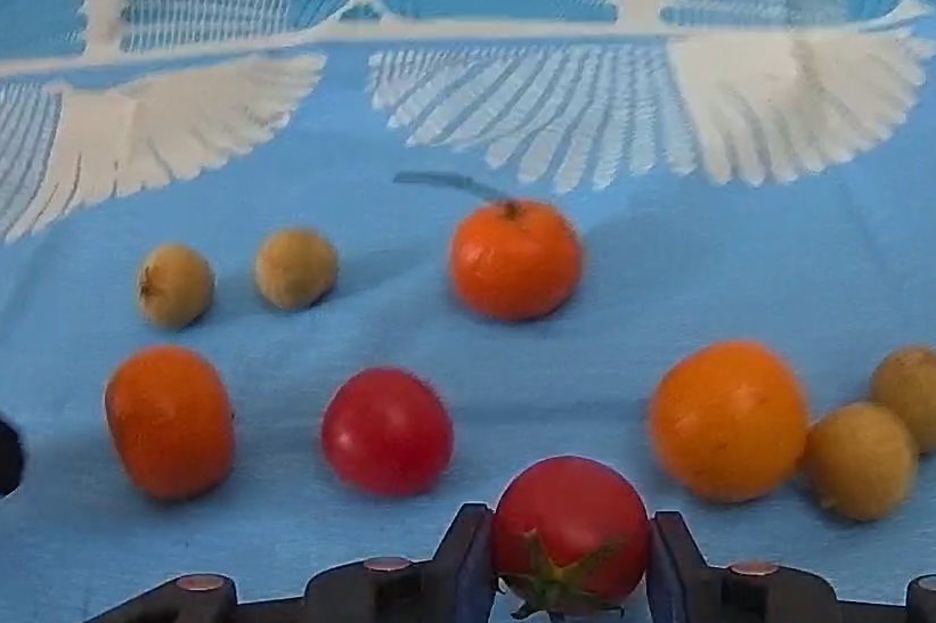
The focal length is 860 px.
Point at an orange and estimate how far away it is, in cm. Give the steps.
Position in the image: (725, 421)
Opposite edges: (659, 461), (799, 386)
Size in the image = √((799 − 659)² + (461 − 386)²) = 159 px
True size ≈ 3.5 cm
Depth = focal length × true size / size in the image = 860 × 3.5 / 159 = 18.9 cm
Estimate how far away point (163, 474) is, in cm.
18.3
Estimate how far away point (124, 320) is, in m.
0.252
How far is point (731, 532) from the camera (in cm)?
18.3
